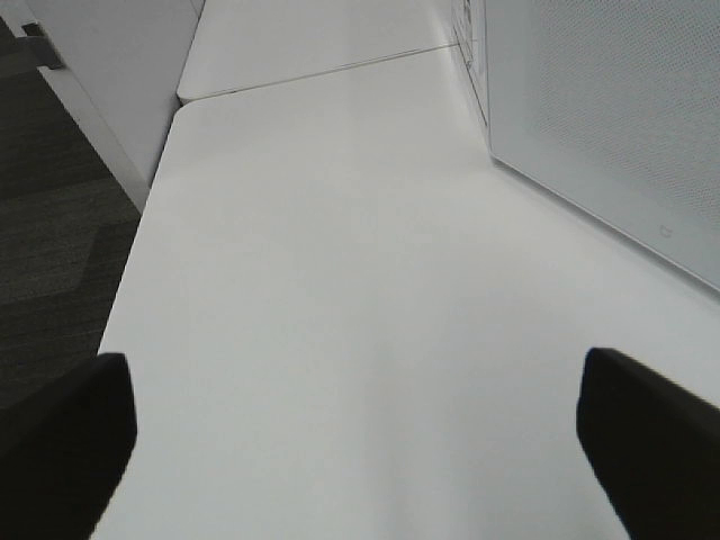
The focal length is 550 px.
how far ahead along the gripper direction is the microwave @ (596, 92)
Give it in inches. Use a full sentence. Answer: The along-axis distance from the fingertips to the microwave @ (596, 92) works out to 11.4 inches.
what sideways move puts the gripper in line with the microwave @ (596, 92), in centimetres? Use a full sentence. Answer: To be in line with the microwave @ (596, 92), the fingertips should slide 16.6 centimetres right.
